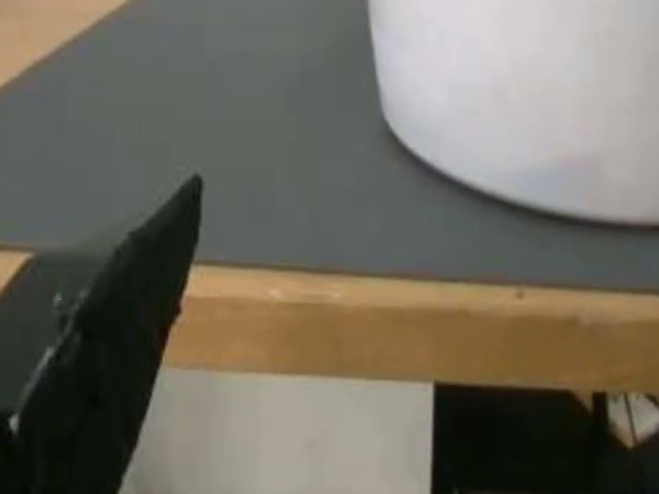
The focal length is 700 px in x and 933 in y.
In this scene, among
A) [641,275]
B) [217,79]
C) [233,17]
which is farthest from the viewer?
[233,17]

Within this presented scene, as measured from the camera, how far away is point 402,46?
25.9 cm

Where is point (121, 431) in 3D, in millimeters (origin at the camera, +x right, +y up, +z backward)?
(-30, -20, -108)

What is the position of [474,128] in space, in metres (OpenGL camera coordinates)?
(0.052, 0.032, -0.245)

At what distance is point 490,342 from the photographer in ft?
0.711

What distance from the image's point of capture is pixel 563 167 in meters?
0.236

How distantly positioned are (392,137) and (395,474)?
865 millimetres

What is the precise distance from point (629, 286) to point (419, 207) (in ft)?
0.263

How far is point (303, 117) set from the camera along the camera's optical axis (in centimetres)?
33.3

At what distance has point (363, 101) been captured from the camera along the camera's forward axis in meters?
0.348

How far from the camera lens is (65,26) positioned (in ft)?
1.503

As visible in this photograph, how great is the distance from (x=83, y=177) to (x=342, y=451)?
0.874 metres

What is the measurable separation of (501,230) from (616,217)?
4.1 cm

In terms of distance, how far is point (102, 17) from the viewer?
469 mm

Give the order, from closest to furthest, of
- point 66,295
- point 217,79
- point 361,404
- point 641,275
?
point 66,295 < point 641,275 < point 217,79 < point 361,404

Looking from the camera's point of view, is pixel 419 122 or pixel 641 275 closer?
pixel 641 275

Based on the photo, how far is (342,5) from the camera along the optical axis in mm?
491

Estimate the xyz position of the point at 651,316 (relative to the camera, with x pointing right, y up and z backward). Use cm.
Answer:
(10.0, -1.6, -20.7)

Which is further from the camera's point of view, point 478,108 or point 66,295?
point 478,108

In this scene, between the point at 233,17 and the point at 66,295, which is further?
the point at 233,17

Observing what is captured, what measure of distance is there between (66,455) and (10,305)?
18 mm

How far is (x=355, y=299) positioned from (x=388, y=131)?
0.112 meters

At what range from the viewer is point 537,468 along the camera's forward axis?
1.206 m
